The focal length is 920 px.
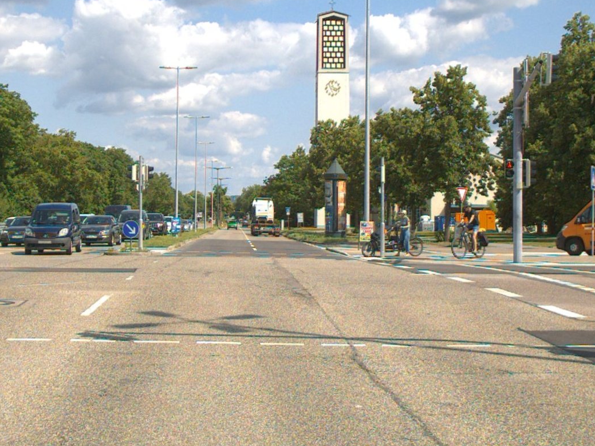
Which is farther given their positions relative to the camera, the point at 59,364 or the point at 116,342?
the point at 116,342

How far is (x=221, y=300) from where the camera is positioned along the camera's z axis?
1466 cm

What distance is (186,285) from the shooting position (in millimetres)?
17106

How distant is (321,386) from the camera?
799 centimetres

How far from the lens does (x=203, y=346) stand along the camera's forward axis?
9986 millimetres

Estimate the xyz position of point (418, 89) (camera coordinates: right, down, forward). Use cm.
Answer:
(711, -750, 5504)

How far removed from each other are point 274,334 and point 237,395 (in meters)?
3.46

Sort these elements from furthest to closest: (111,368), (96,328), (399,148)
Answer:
(399,148)
(96,328)
(111,368)

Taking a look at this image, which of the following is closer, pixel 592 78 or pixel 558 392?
pixel 558 392

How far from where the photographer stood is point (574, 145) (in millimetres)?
55066

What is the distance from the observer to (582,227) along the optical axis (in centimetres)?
3756

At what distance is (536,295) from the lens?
1606 cm

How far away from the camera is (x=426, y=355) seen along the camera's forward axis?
32.5 feet

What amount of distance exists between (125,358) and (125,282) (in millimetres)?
8779

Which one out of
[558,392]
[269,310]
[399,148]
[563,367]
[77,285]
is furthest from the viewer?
[399,148]

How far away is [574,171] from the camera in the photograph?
183ft

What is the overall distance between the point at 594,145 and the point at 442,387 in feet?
161

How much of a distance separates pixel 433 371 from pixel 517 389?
0.99 meters

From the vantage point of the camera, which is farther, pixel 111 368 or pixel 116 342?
pixel 116 342

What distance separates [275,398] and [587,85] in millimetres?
53289

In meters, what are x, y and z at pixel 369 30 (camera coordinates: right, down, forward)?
(3.20, -8.21, 41.46)

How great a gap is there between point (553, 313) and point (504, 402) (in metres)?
6.27

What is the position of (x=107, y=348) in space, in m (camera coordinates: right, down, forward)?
(-1.98, 1.26, 9.59)
